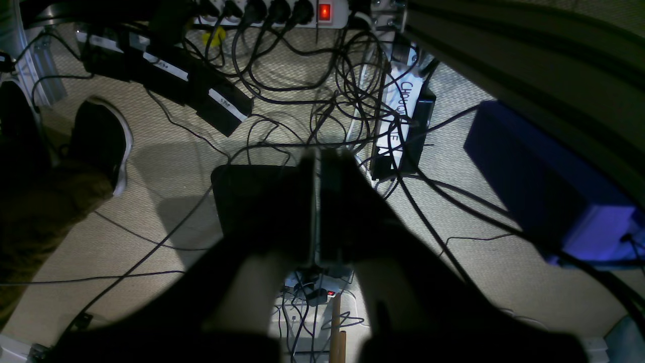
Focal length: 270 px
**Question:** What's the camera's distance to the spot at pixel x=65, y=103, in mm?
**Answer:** 673 millimeters.

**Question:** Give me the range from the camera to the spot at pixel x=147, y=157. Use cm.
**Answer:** 75.2 centimeters.

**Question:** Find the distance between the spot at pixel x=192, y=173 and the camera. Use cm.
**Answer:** 77.2 centimeters.

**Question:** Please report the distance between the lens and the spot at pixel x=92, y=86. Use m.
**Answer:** 0.649 meters.

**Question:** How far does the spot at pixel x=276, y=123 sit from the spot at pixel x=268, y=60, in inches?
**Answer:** 5.6 inches.

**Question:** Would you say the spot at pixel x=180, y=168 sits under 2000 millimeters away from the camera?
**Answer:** Yes.

